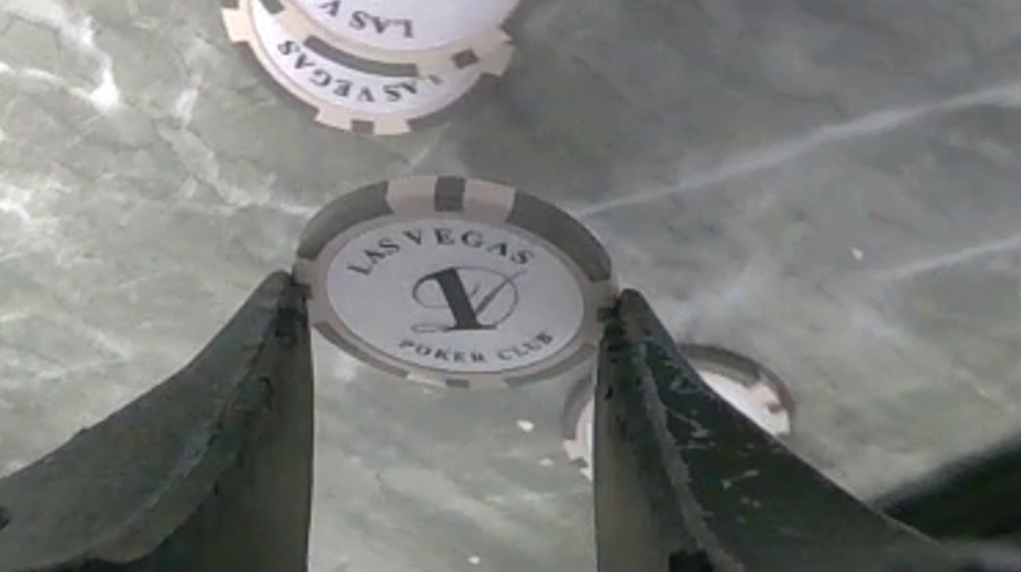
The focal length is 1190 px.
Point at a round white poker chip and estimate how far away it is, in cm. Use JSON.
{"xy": [452, 270], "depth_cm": 14.1}
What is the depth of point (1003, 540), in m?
0.200
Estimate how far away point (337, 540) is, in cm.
24.2
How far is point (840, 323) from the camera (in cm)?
19.5
